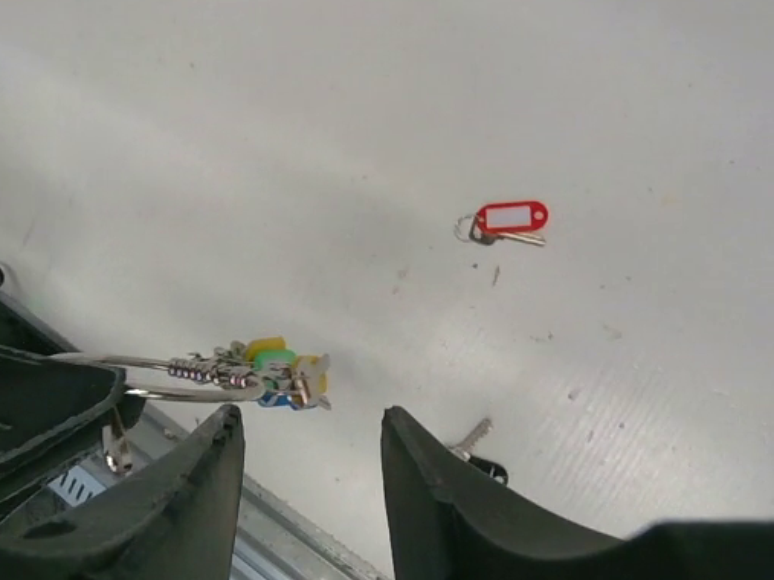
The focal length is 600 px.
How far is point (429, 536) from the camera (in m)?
0.087
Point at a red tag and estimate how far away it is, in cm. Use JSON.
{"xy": [518, 214], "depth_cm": 42.0}
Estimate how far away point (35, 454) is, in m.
0.180
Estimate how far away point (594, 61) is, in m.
0.408
